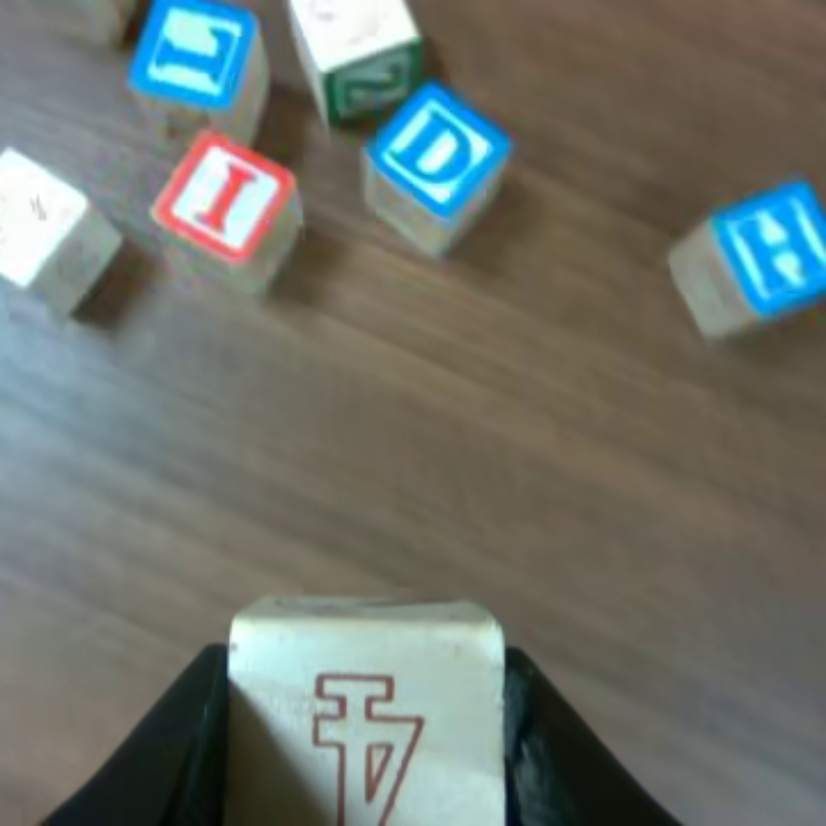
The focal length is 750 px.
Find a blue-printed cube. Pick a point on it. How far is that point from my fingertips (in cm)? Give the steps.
Where the fingertips would meet: pixel (367, 684), depth ≈ 9.5 cm
Blue-printed cube: pixel (434, 159), depth ≈ 20.2 cm
Ahead = object depth - fingertip depth = 20.2 - 9.5 = 10.7 cm
Right of the fingertips ≈ 1.8 cm
Down from the fingertips ≈ -10.3 cm
Distance = sqrt(ahead^2 + right^2 + down^2) = sqrt(10.7^2 + 1.8^2 + (-10.3)^2) = 15.0 cm
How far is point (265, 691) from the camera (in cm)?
8.3
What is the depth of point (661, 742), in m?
0.210
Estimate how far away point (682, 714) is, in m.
0.212
